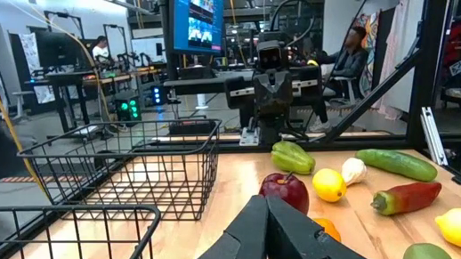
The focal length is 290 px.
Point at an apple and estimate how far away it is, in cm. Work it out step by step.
Pixel: (282, 185)
Endpoints: (264, 179), (308, 198)
Apparent size = √((308 - 264)² + (198 - 179)²) = 48 px
Actual size ≈ 6.4 cm
Distance from the camera = focal length · actual size / apparent size = 290 · 6.4 / 48 = 38.7 cm
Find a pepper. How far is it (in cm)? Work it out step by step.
Pixel: (407, 198)
Endpoints: (404, 185), (409, 211)
Apparent size = √((409 - 404)² + (211 - 185)²) = 26 px
Actual size ≈ 4.0 cm
Distance from the camera = focal length · actual size / apparent size = 290 · 4.0 / 26 = 44.6 cm
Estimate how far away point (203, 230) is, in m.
0.432
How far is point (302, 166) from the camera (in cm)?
59.3
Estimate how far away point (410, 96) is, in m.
0.711
